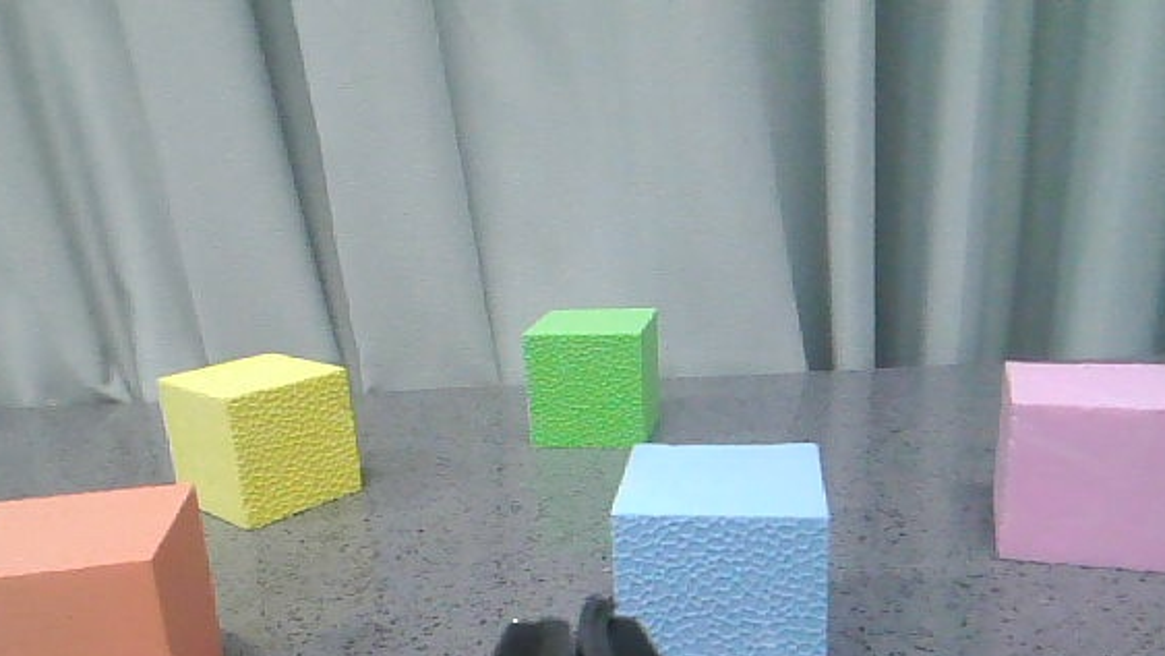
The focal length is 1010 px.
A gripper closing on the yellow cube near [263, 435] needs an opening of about 8.2cm.
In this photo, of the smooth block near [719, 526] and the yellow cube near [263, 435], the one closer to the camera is the smooth block.
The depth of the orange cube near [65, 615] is 26.7cm.
